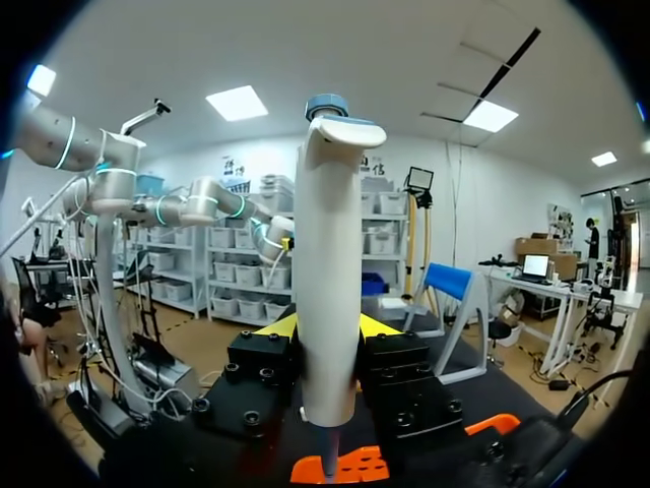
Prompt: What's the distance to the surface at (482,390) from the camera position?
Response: 0.29 m.

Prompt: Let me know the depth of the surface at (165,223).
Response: Depth: 0.70 m.

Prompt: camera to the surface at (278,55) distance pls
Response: 1.32 m or so.

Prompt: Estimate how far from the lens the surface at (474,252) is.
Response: I'd estimate 2.57 m.

